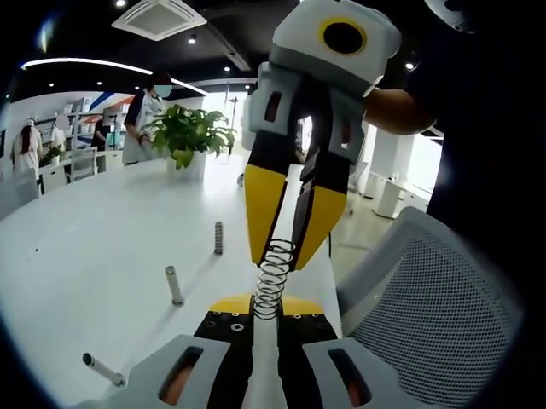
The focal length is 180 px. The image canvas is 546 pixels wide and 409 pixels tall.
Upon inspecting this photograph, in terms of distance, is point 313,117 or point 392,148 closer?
point 313,117

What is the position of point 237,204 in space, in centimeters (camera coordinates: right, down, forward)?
(-9.2, -2.1, 51.6)

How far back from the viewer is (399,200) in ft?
10.72

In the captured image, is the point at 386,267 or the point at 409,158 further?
the point at 409,158

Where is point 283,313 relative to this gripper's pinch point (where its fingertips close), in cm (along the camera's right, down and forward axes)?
(0.4, -0.2, -2.7)

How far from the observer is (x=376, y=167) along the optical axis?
4.15 meters

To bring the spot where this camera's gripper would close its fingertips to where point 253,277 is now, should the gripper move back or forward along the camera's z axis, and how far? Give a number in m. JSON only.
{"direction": "forward", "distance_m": 0.137}

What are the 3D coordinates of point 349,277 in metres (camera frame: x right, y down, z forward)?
(0.121, 0.100, 0.242)

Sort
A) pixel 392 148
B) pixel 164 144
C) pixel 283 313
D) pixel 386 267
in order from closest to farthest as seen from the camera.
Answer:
pixel 283 313, pixel 386 267, pixel 164 144, pixel 392 148

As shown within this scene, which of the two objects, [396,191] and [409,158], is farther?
[409,158]

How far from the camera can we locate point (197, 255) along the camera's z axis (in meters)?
0.28

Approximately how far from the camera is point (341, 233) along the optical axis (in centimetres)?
241.2

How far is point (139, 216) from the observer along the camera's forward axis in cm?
35.5

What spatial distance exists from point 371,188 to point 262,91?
489.0 cm

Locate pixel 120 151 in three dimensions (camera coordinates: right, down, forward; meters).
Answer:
(-2.358, -0.952, 2.020)

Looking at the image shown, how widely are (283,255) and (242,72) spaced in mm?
5185

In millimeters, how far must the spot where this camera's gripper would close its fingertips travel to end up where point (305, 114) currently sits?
136

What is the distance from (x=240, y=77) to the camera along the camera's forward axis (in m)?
3.78

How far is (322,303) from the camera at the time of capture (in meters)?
0.21

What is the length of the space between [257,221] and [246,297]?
0.05 metres

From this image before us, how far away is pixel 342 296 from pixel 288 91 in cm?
26.9

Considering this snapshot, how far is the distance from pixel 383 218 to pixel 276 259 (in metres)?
3.96

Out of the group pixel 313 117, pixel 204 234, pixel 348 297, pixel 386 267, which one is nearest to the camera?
pixel 313 117

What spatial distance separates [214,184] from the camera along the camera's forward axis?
680 mm

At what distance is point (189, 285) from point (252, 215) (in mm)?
190

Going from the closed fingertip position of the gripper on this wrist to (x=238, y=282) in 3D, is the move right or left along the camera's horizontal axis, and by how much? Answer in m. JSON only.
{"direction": "left", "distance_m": 0.047}

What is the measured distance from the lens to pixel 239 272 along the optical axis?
257 millimetres
